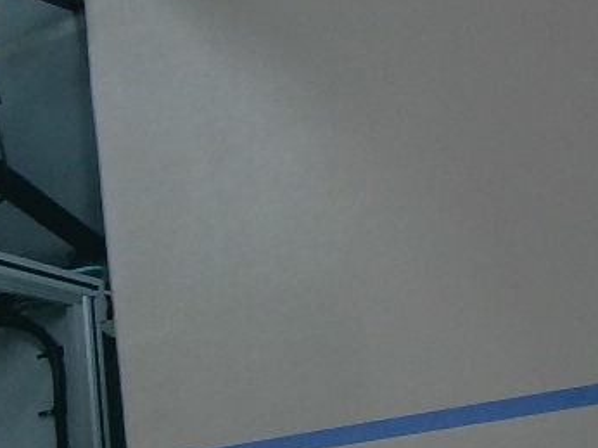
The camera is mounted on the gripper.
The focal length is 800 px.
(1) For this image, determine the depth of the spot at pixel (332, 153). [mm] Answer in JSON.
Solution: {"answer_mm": 459}
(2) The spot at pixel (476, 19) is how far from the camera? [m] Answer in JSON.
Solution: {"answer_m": 0.441}
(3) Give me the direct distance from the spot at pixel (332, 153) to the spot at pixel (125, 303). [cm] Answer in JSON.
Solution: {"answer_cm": 15.4}
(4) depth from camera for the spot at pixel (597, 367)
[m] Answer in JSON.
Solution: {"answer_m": 0.369}
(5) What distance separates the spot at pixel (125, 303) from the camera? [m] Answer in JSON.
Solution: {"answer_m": 0.493}
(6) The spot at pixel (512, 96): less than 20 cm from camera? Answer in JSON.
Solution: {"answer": false}
